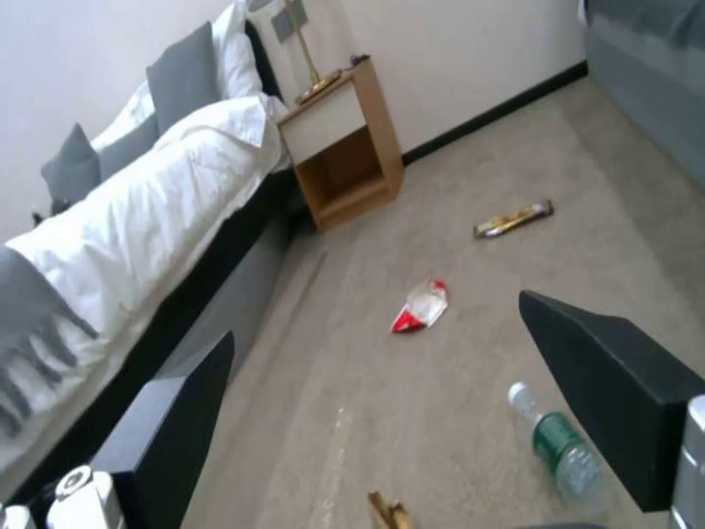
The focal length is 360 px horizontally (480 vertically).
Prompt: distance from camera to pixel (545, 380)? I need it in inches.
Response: It's 23.8 in away.

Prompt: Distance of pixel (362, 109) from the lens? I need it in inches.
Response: It's roughly 57.5 in from the lens.

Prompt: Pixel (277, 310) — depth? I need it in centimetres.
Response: The depth is 135.3 cm.

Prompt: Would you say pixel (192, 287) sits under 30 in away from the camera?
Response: nope

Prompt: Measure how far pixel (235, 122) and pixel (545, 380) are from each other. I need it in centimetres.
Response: About 118.6 cm, straight-line.

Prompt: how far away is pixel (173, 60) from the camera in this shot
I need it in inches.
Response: About 63.0 in from the camera.

